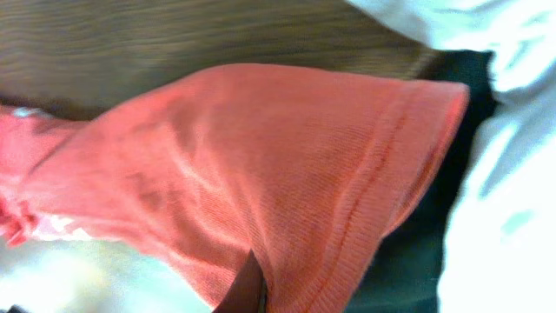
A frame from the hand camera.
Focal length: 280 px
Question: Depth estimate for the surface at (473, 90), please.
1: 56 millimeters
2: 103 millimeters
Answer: 2: 103 millimeters

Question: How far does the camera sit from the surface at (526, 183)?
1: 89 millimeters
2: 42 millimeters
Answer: 1: 89 millimeters

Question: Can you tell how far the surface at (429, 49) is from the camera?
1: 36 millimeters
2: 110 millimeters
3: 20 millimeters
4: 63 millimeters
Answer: 2: 110 millimeters

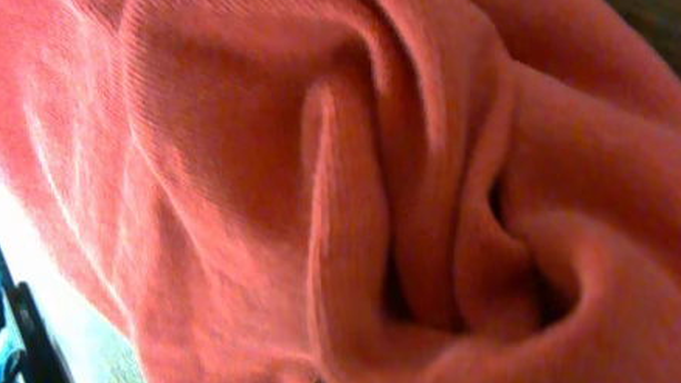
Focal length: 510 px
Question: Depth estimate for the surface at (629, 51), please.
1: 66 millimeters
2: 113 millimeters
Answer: 1: 66 millimeters

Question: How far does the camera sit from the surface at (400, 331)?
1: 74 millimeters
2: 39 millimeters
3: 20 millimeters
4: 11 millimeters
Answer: 1: 74 millimeters

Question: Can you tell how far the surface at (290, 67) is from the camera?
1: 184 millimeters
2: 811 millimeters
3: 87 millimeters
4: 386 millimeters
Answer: 3: 87 millimeters

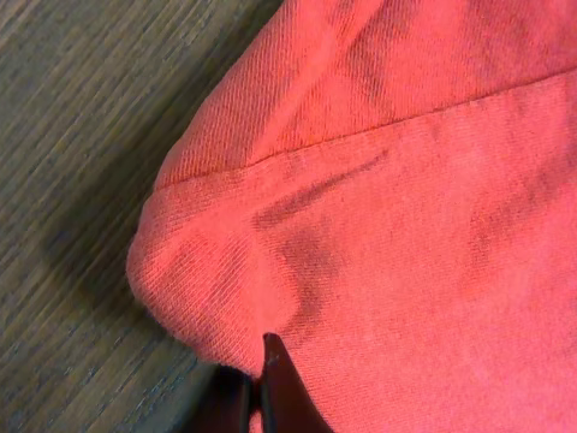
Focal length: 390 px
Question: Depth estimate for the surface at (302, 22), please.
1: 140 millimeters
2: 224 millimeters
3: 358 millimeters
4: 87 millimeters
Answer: 4: 87 millimeters

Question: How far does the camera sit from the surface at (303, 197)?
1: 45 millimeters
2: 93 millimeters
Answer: 2: 93 millimeters

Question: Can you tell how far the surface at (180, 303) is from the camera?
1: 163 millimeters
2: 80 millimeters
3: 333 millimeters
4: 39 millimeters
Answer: 2: 80 millimeters

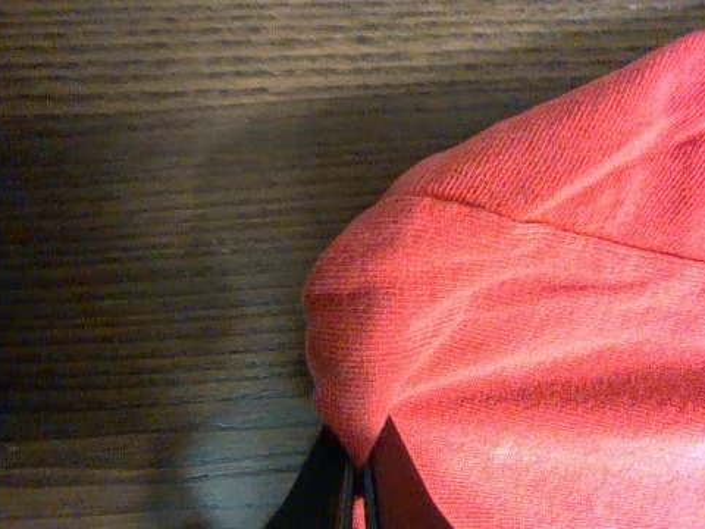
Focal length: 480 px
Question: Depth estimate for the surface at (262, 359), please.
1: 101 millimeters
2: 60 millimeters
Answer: 1: 101 millimeters

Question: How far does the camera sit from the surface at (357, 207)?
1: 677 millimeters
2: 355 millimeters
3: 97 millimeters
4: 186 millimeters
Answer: 3: 97 millimeters

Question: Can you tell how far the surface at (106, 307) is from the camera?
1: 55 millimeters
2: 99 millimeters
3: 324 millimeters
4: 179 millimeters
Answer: 2: 99 millimeters

